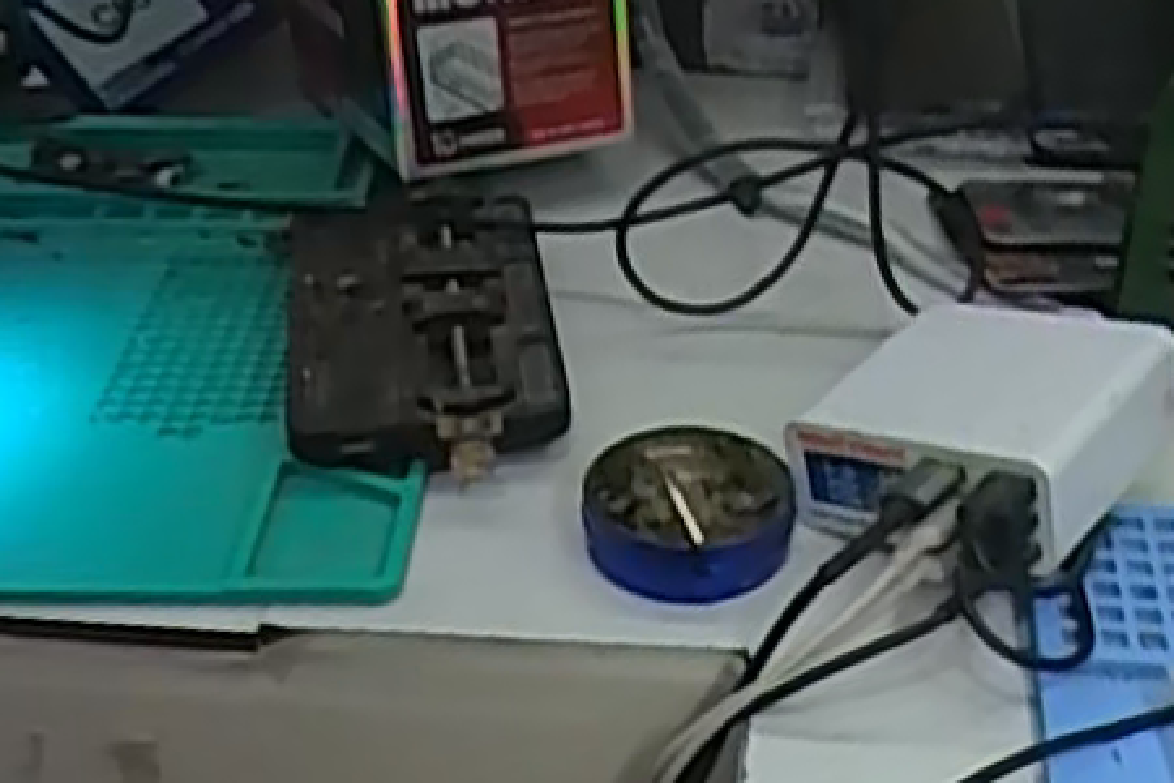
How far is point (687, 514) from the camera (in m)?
0.490
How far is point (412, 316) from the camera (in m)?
0.552
